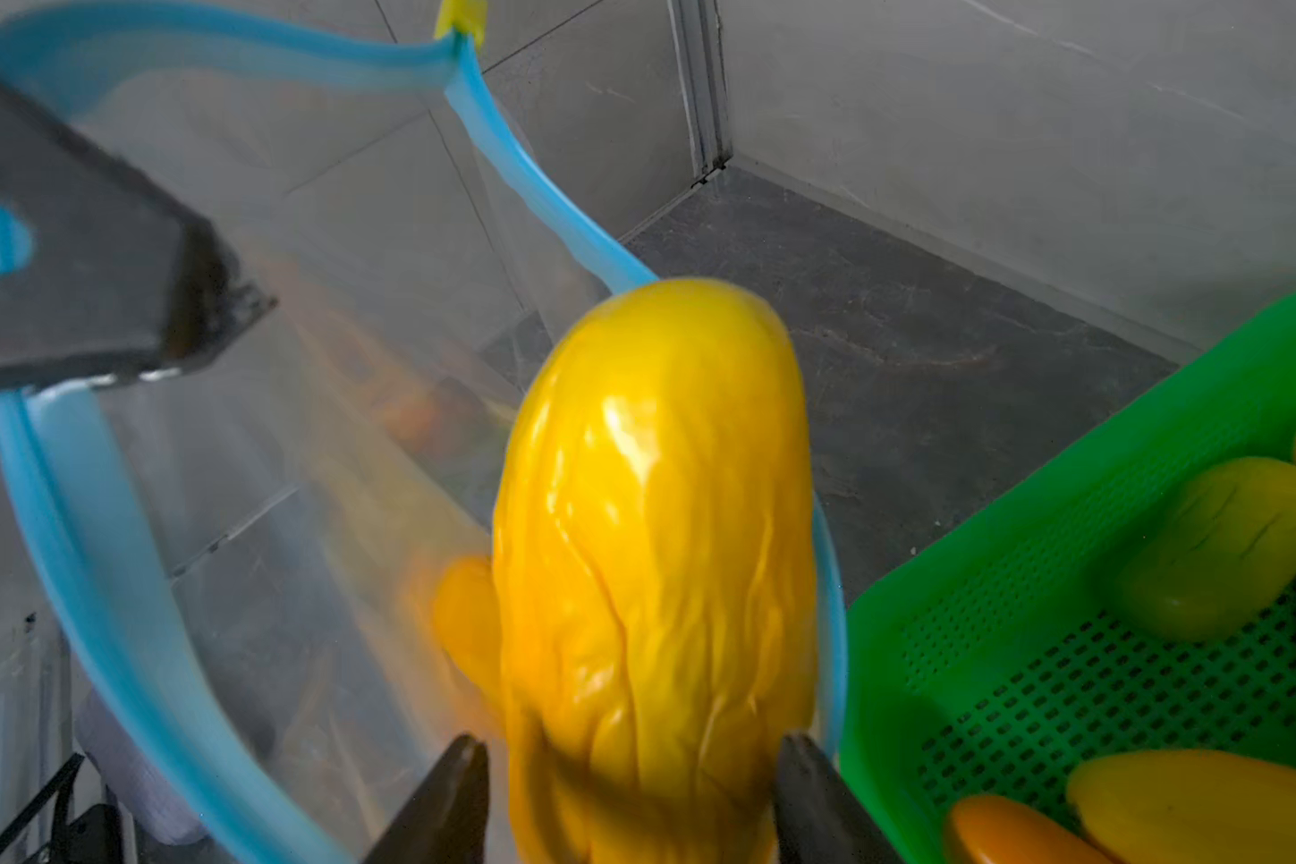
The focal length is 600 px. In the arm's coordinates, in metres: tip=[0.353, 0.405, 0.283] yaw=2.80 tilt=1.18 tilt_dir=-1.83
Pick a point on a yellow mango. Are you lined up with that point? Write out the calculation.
Yellow mango: pixel (648, 577)
Going straight down, the gripper lands at: (645, 760)
Gap right in the picture ≈ 0.007 m
Gap up in the picture ≈ 0.014 m
Picture right, in the arm's axes = (cos(yaw), sin(yaw)) = (cos(2.80), sin(2.80)) = (-0.942, 0.335)
Picture up, in the arm's axes = (-sin(yaw), cos(yaw)) = (-0.335, -0.942)
Move = gap right × picture right + gap up × picture up = 0.007 × (-0.942, 0.335) + 0.014 × (-0.335, -0.942) = (-0.011, -0.011) m
Target = tip + move = (0.353, 0.405) + (-0.011, -0.011) = (0.342, 0.394) m
Distance to move = √((-0.011)² + (-0.011)²) = 0.016 m
Lined up (within 0.02 m)? 0.016 < 0.02, so yes
